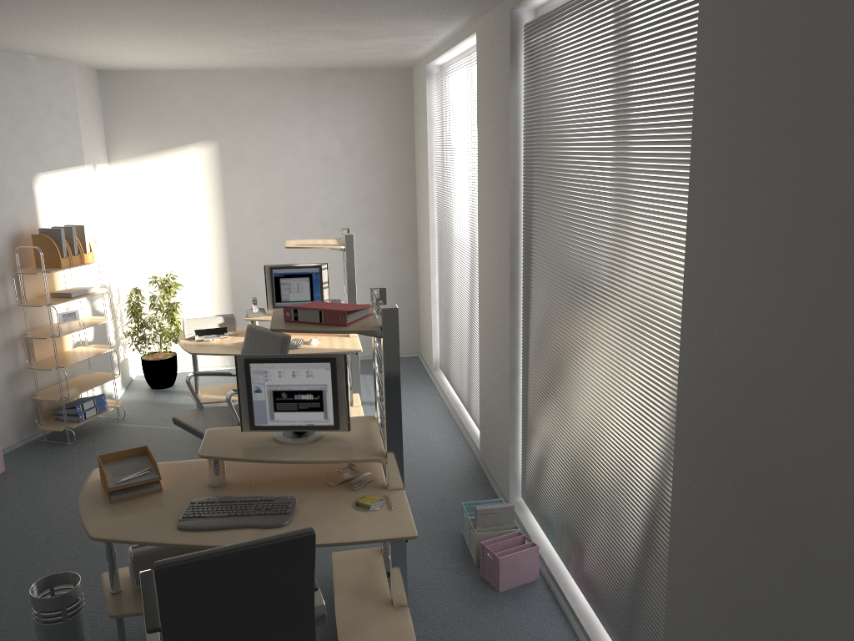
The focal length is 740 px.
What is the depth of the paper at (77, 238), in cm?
600.2
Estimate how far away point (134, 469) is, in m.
3.383
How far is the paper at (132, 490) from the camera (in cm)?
342.8
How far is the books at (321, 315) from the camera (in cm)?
337.0
